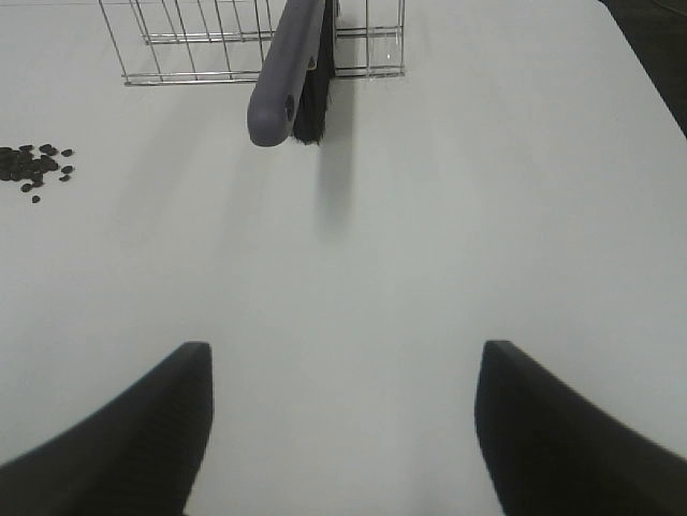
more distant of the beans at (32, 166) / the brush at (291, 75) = The beans
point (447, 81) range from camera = 55 cm
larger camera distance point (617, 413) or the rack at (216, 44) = The rack at (216, 44)
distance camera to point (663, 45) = 184 cm
